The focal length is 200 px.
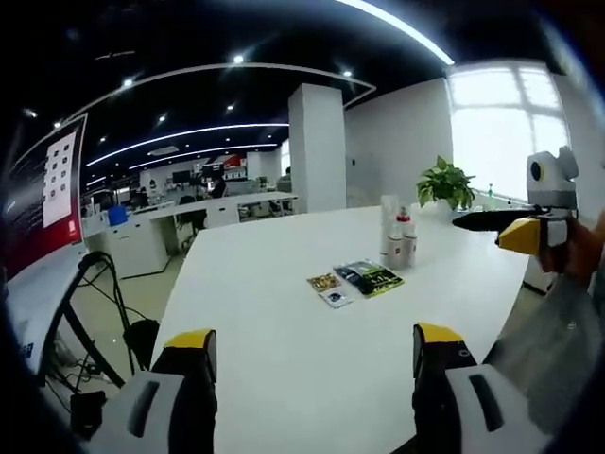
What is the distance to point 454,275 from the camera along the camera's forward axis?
0.403 m

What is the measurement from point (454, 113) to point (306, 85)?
2078 mm

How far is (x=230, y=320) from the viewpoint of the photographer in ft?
1.027

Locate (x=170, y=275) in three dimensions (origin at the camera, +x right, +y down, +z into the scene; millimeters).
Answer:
(-1755, 459, 2002)

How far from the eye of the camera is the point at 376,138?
292.5 centimetres

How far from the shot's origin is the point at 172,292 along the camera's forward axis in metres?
0.381

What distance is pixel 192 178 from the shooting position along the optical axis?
14.701ft

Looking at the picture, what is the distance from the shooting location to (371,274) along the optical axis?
0.453 metres

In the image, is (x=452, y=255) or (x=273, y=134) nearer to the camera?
(x=452, y=255)

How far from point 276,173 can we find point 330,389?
5.831m

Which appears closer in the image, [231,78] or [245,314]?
[245,314]

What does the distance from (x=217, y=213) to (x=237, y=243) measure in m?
1.700

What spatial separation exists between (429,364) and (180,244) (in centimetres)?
348.6

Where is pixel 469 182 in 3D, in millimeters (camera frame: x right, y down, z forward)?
(926, -333, 866)

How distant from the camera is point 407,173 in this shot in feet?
8.401

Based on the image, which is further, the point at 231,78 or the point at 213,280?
the point at 231,78

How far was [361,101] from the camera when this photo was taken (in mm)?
2968

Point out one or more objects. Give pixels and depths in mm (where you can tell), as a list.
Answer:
- white pillar (318, 146): 2633 mm
- white table (284, 322): 316 mm
- green-black sachet (371, 277): 442 mm
- grey mesh chair (548, 349)
- potted plant (443, 184): 912 mm
- small white packet (333, 297): 381 mm
